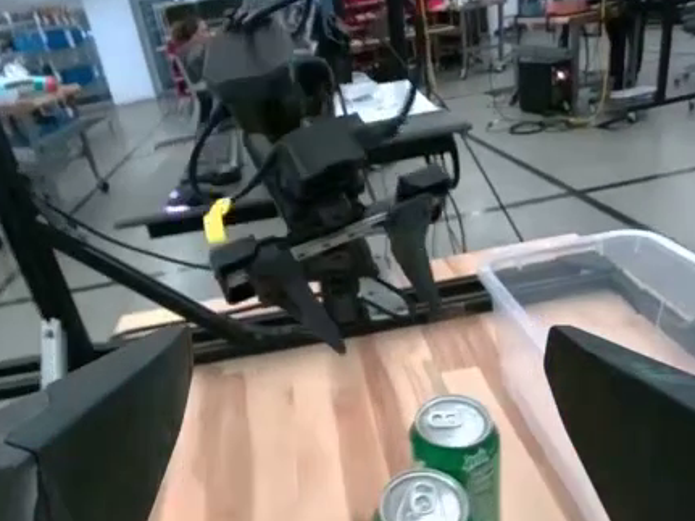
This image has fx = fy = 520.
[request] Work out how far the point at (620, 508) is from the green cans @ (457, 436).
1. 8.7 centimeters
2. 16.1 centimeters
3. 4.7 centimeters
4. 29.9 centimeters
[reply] 4
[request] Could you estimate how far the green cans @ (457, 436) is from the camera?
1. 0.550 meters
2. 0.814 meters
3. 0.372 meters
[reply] 3
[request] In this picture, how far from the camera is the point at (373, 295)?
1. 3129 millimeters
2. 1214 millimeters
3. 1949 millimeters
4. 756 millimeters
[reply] 4
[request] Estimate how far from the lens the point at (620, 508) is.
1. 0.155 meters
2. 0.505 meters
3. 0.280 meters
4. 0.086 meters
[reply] 4
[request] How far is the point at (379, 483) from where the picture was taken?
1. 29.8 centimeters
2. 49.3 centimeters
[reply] 2
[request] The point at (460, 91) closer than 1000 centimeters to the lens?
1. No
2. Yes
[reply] 2
